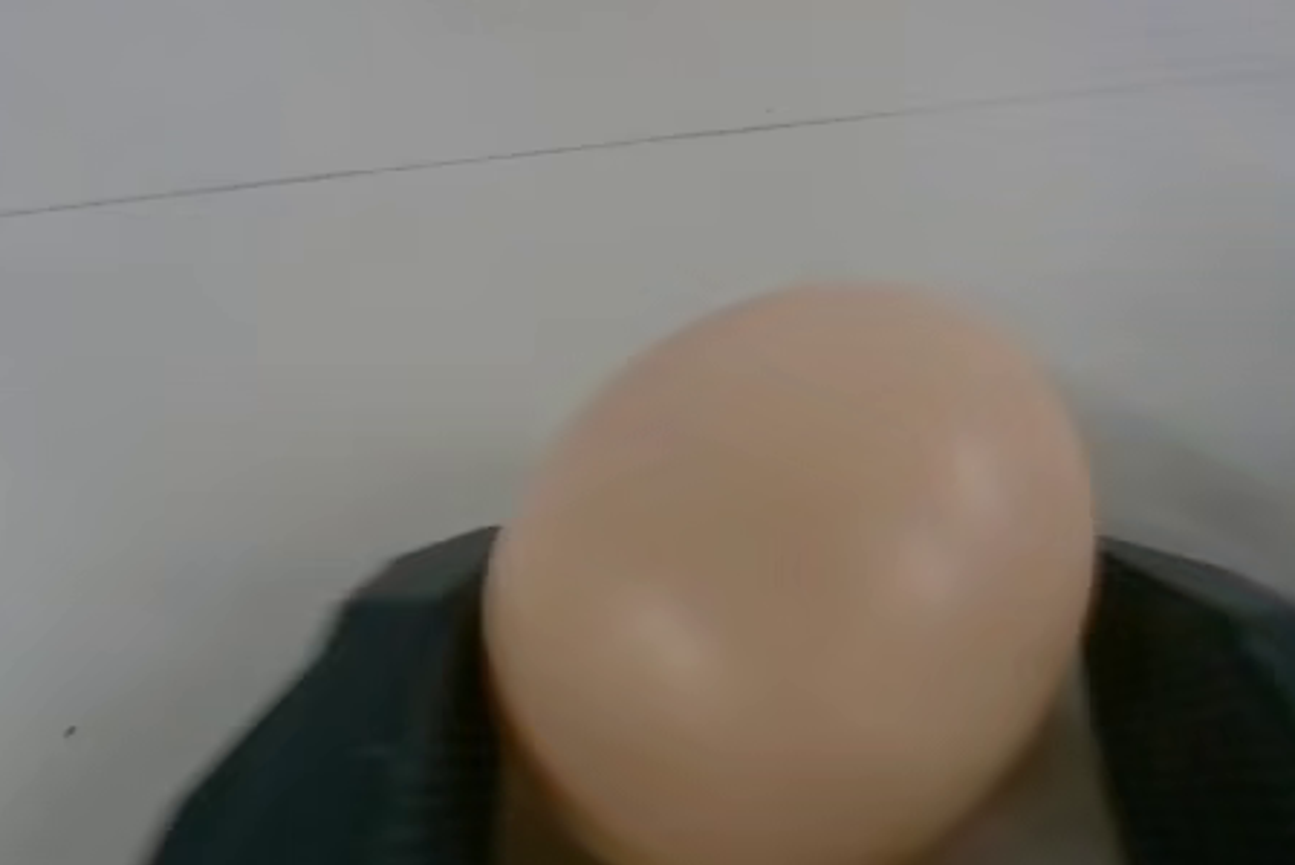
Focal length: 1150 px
Across, is the smooth tan-orange egg at pixel (784, 591) bigger than 0.068 meters? (Y/N)
N.
